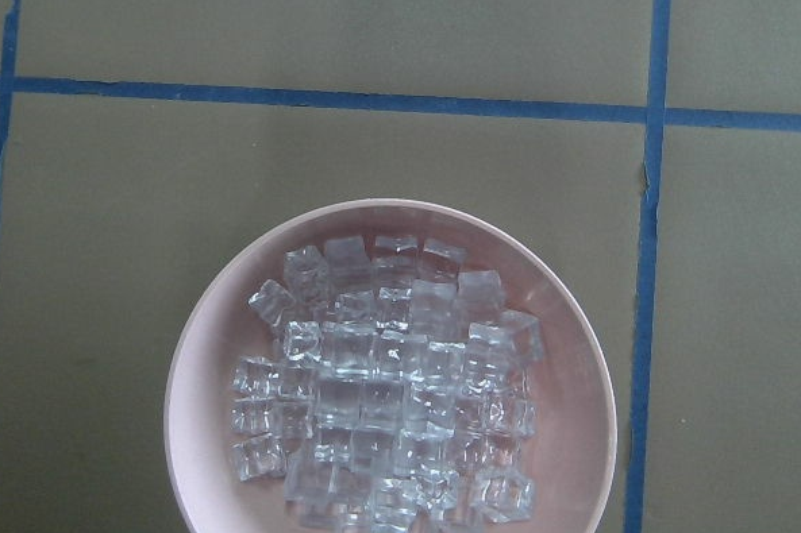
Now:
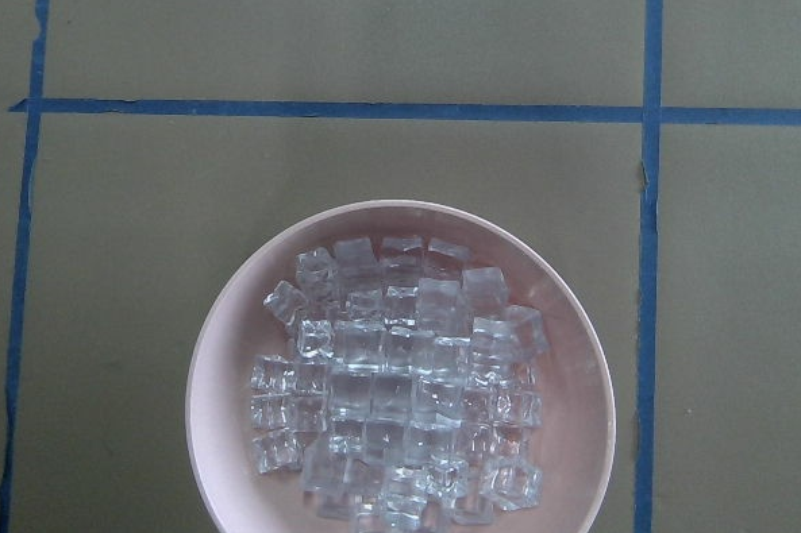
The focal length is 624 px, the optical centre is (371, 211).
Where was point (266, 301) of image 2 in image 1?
[251, 300]
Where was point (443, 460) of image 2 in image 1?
[433, 470]
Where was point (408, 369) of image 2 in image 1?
[399, 375]
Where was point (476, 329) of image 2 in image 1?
[472, 336]
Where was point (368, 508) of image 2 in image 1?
[353, 518]
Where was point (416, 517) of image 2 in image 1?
[404, 529]
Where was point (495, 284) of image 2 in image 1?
[491, 287]
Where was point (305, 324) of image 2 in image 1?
[292, 326]
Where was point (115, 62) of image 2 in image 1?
[93, 41]
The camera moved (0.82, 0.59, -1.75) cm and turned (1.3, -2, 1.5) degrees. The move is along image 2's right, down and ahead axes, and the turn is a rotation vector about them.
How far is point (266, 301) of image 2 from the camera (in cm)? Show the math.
Same point in image 1: (251, 300)
Lens distortion: small
Without the rotation = (251, 300) rotated by (-1.3, 2, -1.5) degrees = (276, 317)
Shift in y = 317 - 301 = 16 px
Pixels from centre = 317 - 211 = 106 px
Depth = (focal length * move down - pixels from centre * move ahead) / shift = (624 * 0.59 - 106 * (-1.75)) / 16 = (368.16 - (-185.5)) / 16 = 553.66 / 16 = 34.6 cm
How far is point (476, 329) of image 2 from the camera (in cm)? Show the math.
Same point in image 1: (472, 336)
Lens distortion: small
Without the rotation = (472, 336) rotated by (-1.3, 2, -1.5) degrees = (498, 349)
Shift in x = 498 - 476 = 22 px
Pixels from centre = 498 - 371 = 127 px
Depth = (focal length * move right - pixels from centre * move ahead) / shift = (624 * 0.82 - 127 * (-1.75)) / 22 = (511.68 - (-222.25)) / 22 = 733.93 / 22 = 33.4 cm
